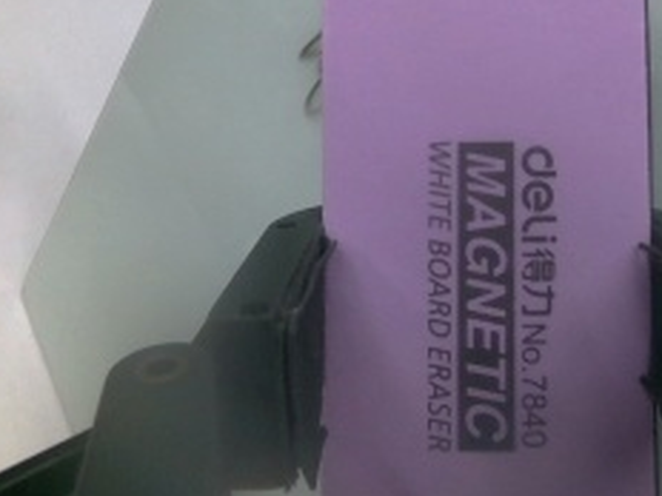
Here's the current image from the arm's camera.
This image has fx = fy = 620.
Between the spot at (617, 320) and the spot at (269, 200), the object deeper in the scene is the spot at (269, 200).
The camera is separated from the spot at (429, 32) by 3.4 inches.
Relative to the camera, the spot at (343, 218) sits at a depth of 3.6 inches.
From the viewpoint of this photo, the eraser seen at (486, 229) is 3.4 inches away.
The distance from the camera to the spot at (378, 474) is 3.6 inches.
